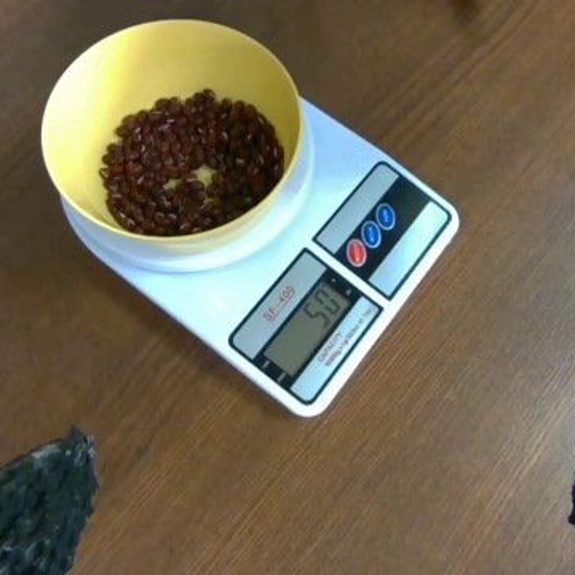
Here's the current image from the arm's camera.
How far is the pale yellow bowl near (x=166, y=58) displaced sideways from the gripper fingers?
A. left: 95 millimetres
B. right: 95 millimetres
A.
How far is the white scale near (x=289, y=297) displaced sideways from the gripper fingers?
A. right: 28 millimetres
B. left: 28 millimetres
B.
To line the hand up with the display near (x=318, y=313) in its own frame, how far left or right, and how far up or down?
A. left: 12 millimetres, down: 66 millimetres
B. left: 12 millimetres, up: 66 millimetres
A.
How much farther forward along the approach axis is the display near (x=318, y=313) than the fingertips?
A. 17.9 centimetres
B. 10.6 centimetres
A.
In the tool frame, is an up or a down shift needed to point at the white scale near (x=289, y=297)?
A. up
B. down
B.
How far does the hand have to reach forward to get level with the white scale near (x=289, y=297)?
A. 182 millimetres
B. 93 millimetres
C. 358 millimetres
A.
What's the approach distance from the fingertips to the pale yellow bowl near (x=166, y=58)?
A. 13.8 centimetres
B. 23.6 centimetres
B.
